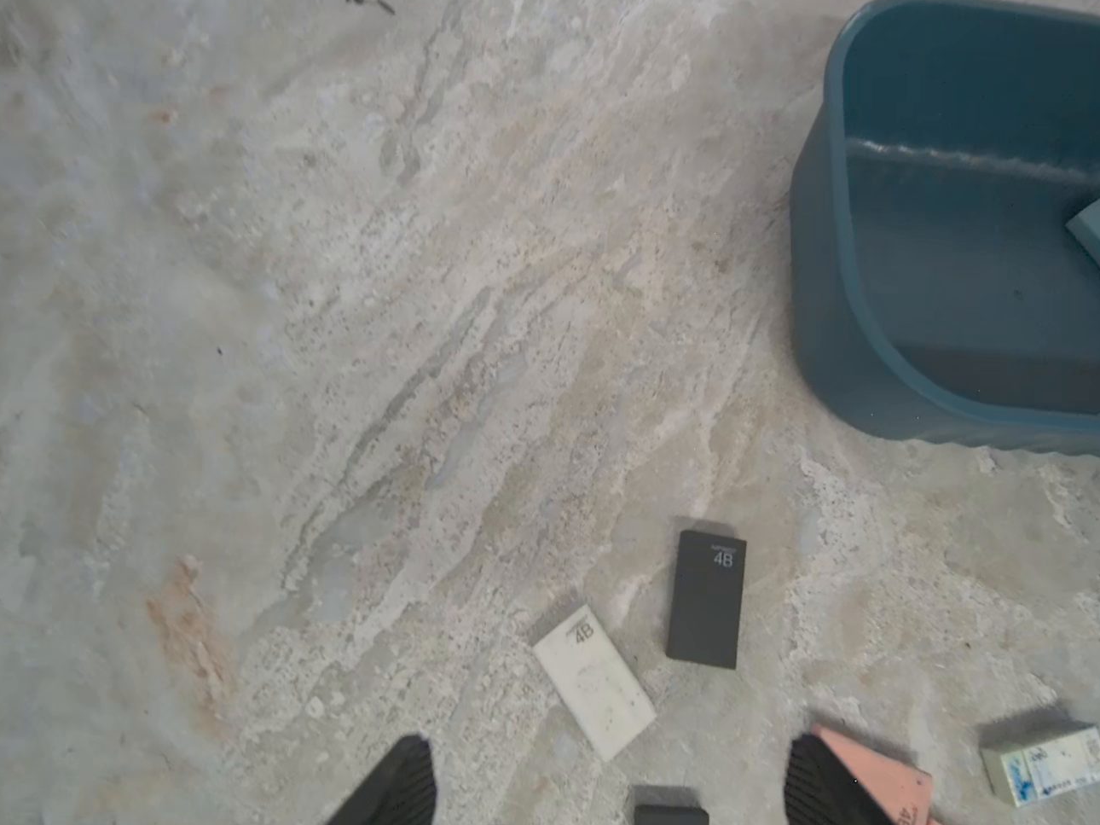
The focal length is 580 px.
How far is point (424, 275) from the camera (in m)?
0.24
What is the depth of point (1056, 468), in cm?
25.4
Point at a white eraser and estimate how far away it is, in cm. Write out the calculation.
Location: (582, 663)
Opposite edges: (564, 703), (625, 663)
Apparent size = √((625 − 564)² + (703 − 663)²) = 73 px
Actual size ≈ 2.4 cm
Depth = focal length × actual size / apparent size = 580 × 2.4 / 73 = 19.1 cm
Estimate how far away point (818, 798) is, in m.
0.08
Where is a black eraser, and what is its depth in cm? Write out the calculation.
Location: (707, 591)
Opposite edges: (673, 594), (740, 602)
Apparent size = √((740 − 673)² + (602 − 594)²) = 67 px
Actual size ≈ 2.5 cm
Depth = focal length × actual size / apparent size = 580 × 2.5 / 67 = 21.6 cm
